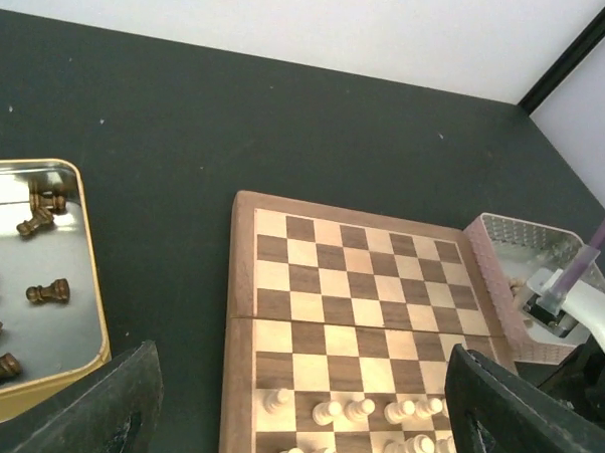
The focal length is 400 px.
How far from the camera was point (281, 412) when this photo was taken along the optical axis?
292 mm

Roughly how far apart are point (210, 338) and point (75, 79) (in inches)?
13.97

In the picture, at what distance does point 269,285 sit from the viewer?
0.354 meters

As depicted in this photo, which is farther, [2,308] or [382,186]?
[382,186]

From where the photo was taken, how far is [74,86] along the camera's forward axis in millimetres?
457

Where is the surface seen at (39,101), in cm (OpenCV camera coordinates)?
(-28.6, -13.5, 42.7)

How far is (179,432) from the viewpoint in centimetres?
28.3

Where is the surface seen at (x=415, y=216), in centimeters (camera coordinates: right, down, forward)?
(14.8, -1.3, 51.7)

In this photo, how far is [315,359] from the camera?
32.6cm

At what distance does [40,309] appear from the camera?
11.80 inches

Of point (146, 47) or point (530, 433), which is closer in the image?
point (530, 433)

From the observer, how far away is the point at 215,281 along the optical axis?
1.199 feet

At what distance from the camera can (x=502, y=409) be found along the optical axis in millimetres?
68

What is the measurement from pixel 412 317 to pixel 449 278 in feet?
0.266

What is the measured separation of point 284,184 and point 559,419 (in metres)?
0.426

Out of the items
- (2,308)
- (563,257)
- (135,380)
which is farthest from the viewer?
(563,257)

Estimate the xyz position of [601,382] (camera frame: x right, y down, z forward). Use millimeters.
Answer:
(181, 94, 233)

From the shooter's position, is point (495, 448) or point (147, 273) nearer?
point (495, 448)

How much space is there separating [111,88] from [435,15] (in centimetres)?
53.8

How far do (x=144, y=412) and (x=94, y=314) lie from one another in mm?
261

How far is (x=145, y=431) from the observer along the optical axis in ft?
0.283

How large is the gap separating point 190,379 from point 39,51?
0.436 metres

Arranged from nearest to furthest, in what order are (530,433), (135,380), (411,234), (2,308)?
(530,433)
(135,380)
(2,308)
(411,234)
